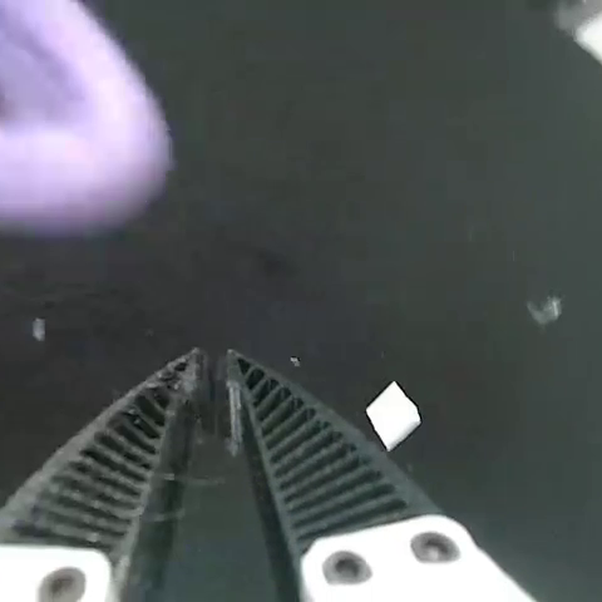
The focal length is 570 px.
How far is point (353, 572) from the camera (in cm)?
8.0
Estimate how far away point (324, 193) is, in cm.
29.0
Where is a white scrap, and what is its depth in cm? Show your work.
Location: (391, 415)
Opposite edges: (375, 397), (408, 435)
Span in pixels = √((408 − 375)² + (435 − 397)²) = 50 px
True span ≈ 2.5 cm
Depth = focal length × true span / span in pixels = 570 × 2.5 / 50 = 28.5 cm
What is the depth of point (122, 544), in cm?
8.4
